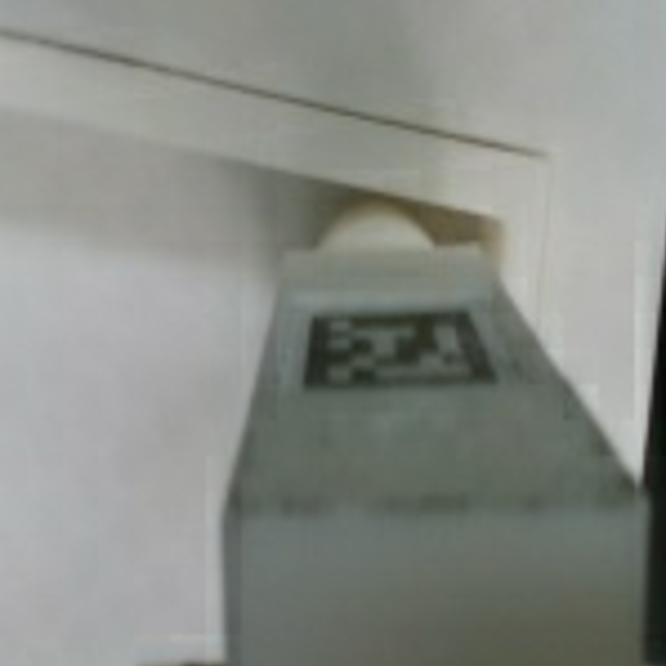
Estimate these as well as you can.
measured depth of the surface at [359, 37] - 11.6 cm
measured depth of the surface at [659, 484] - 14.9 cm
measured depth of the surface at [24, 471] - 15.1 cm
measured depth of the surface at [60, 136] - 14.4 cm
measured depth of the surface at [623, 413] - 12.1 cm
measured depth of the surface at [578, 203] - 11.8 cm
